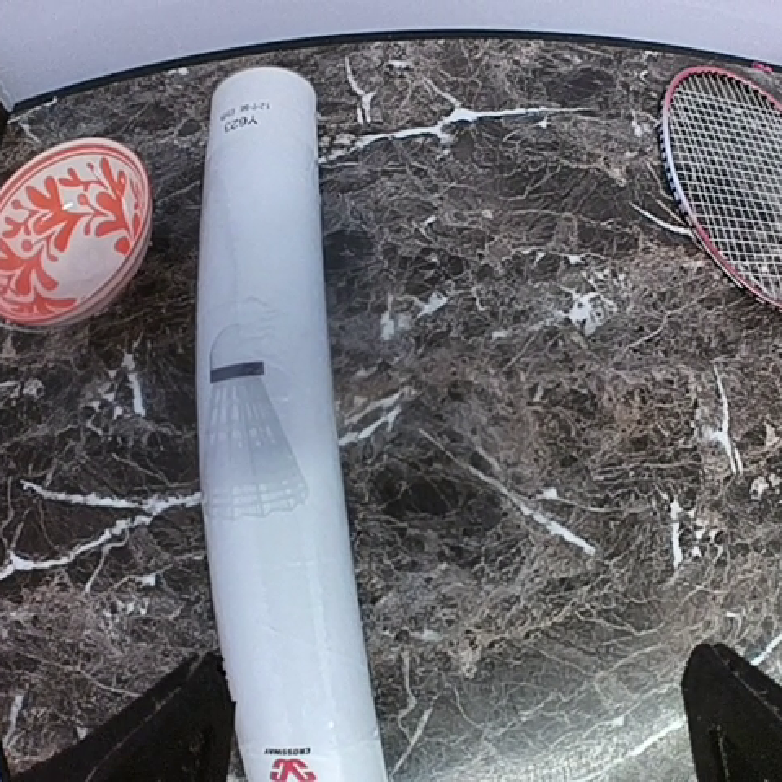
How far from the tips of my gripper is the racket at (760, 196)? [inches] 16.9 in
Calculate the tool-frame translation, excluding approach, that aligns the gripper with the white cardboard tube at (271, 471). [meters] left: 0.075 m, down: 0.031 m
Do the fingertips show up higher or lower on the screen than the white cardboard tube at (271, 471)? lower
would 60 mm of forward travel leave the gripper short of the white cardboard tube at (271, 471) yes
